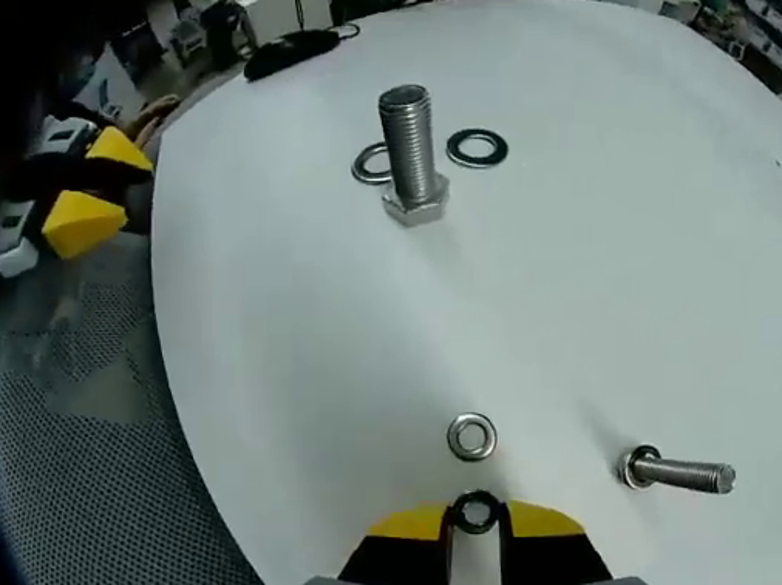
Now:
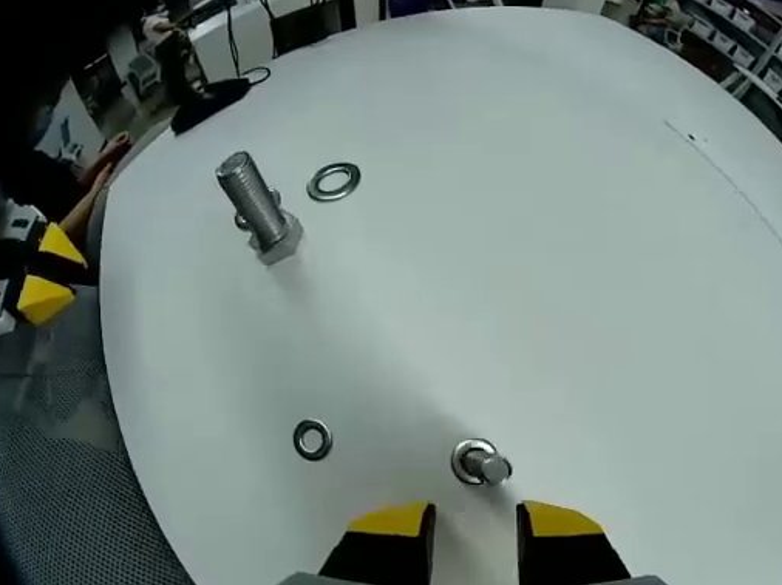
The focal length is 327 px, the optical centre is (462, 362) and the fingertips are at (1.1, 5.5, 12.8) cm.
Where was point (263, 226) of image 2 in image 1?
[413, 179]
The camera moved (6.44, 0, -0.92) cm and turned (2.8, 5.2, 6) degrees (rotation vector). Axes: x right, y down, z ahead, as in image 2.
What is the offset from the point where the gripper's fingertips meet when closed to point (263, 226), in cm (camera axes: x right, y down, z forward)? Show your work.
In image 1: (413, 179)
Lens distortion: too large to triangulate
Estimated depth ≈ 13.9 cm
Right of the camera ≈ -10.6 cm
Down from the camera ≈ -7.3 cm
From the fingertips = (right, down, depth) - fingertips = (-10.6, -7.3, 13.9) - (1.1, 5.5, 12.8) = (-11.7, -12.8, 1.1) cm
Would the fingertips close on that exact spot? no
